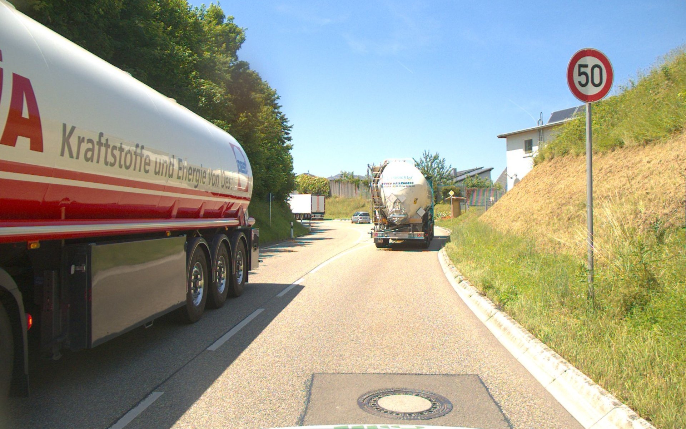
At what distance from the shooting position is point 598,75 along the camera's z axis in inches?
259

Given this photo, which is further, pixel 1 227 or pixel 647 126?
pixel 647 126

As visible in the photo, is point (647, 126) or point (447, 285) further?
point (647, 126)

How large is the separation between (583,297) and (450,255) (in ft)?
38.8

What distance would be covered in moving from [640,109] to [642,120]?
9.68 feet

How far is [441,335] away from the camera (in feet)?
23.8

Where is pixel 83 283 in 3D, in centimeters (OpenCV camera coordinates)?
(-246, 64, 534)

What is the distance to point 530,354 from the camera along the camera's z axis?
6.05 meters

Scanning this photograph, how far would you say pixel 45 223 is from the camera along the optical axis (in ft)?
14.4

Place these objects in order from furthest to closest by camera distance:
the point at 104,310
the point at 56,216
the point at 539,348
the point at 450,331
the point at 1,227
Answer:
the point at 450,331
the point at 539,348
the point at 104,310
the point at 56,216
the point at 1,227

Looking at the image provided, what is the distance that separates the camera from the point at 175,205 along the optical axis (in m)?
7.68

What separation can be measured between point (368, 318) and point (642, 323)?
4.03 meters

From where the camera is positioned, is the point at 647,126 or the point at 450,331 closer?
the point at 450,331

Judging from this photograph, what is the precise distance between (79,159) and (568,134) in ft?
73.8

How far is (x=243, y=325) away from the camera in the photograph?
312 inches

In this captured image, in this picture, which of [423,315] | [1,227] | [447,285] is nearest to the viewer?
[1,227]

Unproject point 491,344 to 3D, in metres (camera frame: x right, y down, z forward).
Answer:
(1.66, 1.49, 6.73)

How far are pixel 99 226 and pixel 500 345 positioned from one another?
456 cm

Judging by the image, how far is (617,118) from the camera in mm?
20320

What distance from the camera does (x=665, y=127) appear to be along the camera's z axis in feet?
46.2

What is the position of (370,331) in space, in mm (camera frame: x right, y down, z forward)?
(285, 1490, 7490)

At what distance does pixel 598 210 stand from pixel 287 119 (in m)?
47.7

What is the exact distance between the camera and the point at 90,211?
545 centimetres
